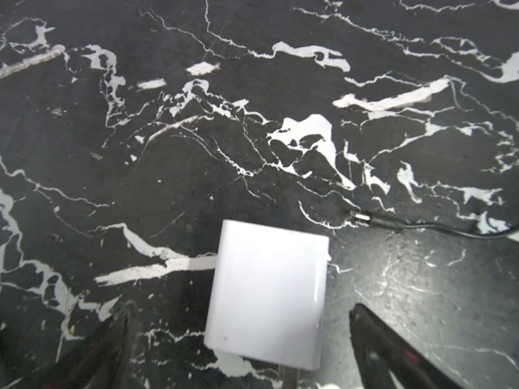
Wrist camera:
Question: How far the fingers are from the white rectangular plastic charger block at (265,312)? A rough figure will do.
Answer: 1 cm

